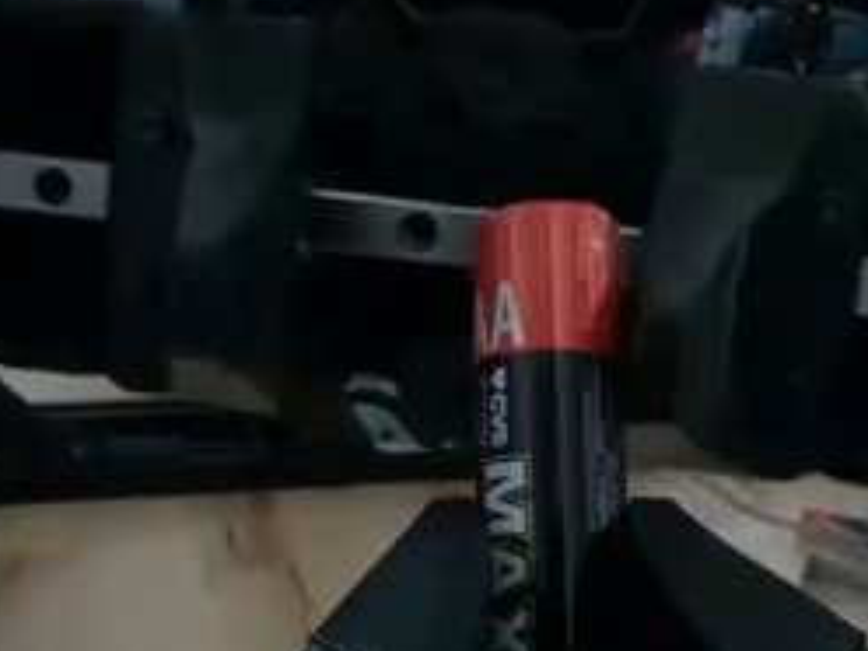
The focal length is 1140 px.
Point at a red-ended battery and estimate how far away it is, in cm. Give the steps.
Pixel: (551, 470)
Opposite edges: (480, 471), (620, 467)
Apparent size = √((620 - 480)² + (471 - 467)²) = 140 px
Physical size ≈ 1.3 cm
Depth = focal length · physical size / apparent size = 1140 · 1.3 / 140 = 10.6 cm
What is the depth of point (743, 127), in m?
0.156
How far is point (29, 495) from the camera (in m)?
0.573
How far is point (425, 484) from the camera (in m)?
0.640
